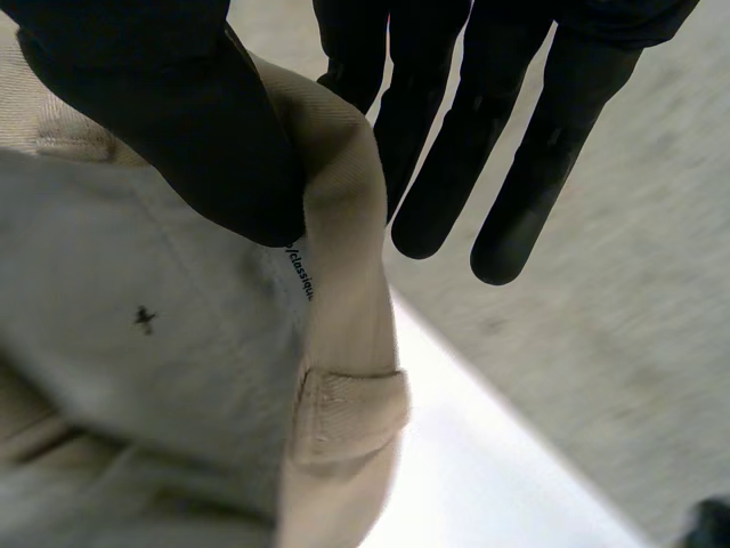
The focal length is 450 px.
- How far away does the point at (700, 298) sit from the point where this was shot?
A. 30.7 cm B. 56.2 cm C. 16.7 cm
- B.
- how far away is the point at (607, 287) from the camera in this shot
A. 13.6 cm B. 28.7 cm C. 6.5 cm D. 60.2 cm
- D.
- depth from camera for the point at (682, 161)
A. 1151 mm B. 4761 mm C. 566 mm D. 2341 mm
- C.
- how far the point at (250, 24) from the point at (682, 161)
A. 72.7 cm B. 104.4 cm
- A.
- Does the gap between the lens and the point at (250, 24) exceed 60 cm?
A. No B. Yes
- B.
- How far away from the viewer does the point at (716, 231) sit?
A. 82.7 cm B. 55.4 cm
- B.
